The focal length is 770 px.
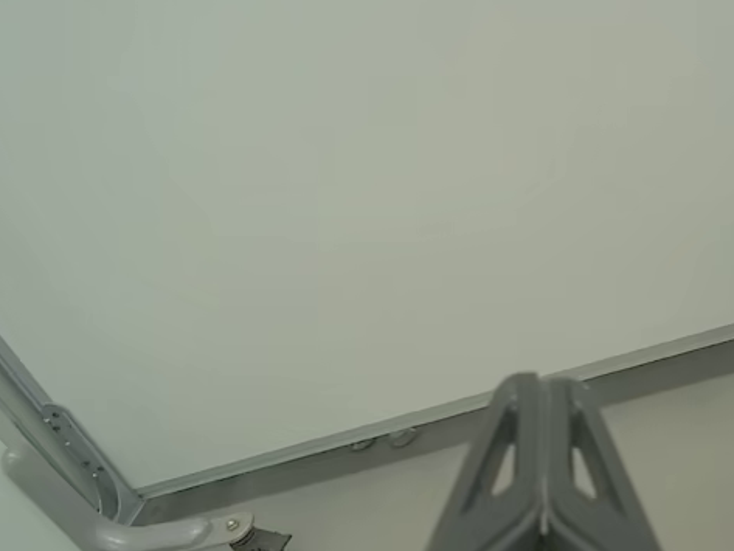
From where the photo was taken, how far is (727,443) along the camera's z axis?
73.3 centimetres

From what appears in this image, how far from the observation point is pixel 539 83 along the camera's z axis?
72.2 cm

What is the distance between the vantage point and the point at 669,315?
797 mm

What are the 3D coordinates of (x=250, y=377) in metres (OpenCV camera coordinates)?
(-0.137, 0.127, 0.955)

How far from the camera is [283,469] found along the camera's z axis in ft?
3.633

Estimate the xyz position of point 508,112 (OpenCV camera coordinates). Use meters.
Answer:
(0.138, -0.158, 0.742)

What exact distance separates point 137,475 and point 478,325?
0.523 meters

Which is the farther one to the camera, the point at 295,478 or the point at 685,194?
the point at 295,478

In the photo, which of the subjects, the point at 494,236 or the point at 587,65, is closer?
the point at 587,65

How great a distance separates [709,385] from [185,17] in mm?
672

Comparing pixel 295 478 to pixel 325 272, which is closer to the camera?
pixel 325 272

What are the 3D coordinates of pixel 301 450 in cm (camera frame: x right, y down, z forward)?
(-8.1, 22.8, 99.5)

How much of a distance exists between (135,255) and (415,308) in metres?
0.314

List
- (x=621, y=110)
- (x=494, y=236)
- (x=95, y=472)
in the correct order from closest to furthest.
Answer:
1. (x=621, y=110)
2. (x=494, y=236)
3. (x=95, y=472)

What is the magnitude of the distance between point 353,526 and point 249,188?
41.5 cm

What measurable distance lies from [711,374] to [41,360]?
81.4cm

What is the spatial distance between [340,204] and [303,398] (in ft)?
0.865

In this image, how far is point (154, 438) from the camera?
1.032m

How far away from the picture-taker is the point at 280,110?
0.794m

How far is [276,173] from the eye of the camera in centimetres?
82.4

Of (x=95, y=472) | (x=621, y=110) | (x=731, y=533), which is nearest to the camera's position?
(x=731, y=533)

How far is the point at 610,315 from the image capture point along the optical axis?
0.813 m

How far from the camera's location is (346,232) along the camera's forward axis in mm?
838
